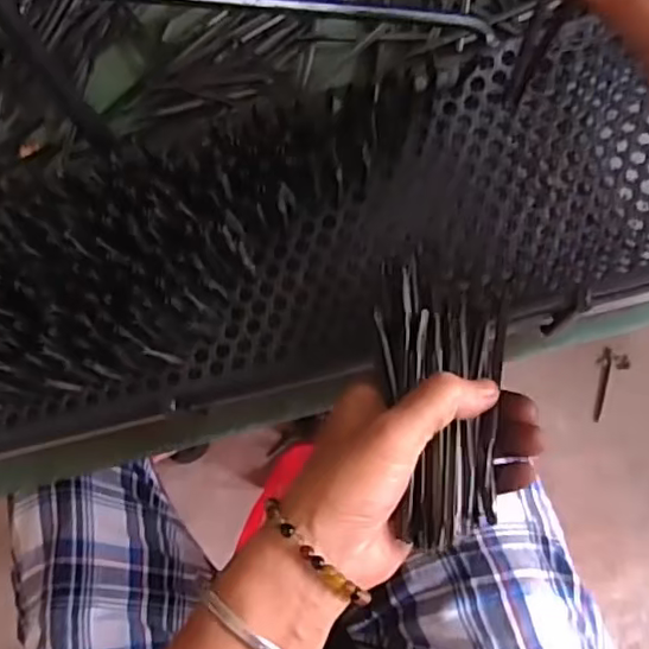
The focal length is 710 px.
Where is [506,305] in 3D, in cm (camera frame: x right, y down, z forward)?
(8.8, -0.9, 35.9)

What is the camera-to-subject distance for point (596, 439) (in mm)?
1042

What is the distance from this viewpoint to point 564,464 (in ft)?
3.48

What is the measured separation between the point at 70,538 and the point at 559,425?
2.535 feet

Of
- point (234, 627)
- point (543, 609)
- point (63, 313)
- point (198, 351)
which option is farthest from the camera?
point (543, 609)

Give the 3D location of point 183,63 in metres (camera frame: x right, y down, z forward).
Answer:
(-0.099, -0.178, 0.486)

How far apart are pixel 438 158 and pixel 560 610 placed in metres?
0.30

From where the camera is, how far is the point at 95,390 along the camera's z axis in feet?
1.24

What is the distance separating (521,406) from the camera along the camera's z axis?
332mm

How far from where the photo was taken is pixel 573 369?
1060mm

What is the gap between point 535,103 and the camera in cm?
39.1

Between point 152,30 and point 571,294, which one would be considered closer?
point 571,294

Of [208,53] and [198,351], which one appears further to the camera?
[208,53]

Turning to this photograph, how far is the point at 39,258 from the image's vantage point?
34.7cm

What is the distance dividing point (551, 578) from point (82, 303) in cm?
34.3

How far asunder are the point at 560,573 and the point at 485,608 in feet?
0.21

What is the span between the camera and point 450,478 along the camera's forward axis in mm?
316

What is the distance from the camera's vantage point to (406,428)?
29.6 centimetres

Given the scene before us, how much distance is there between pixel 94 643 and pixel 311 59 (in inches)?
16.54

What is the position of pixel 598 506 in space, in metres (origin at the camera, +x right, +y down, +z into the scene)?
(0.384, 0.260, 1.034)

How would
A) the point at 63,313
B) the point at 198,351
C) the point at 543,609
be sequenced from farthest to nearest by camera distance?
1. the point at 543,609
2. the point at 198,351
3. the point at 63,313

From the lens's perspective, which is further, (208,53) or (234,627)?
(208,53)

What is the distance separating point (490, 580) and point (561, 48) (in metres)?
0.31
